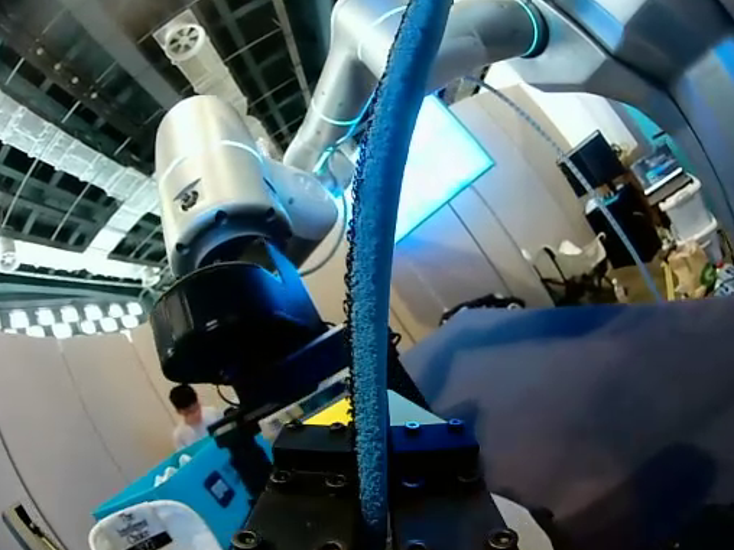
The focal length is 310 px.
How much distance separates the camera from the spot at 135,286? A rough figure will do. Don't use digits.
five hundred fifty-five centimetres
Which is closest to the camera between the spot at 132,354 and the spot at 298,95?
the spot at 132,354
Tell me if the spot at 549,191 is beyond 400 centimetres from the camera. Write 1 for yes and 0 for no.
0
What depth would a depth sensor at the camera report for the spot at 213,72? A rough figure will do. Don't use digits.
three hundred thirty-two centimetres
Which is farther away in this picture, the spot at 484,381 or the spot at 606,111?
the spot at 606,111
For the log: distance between the spot at 606,111 and the spot at 484,381? A rough figure will do. Don't use digits.
two hundred eighty-three centimetres
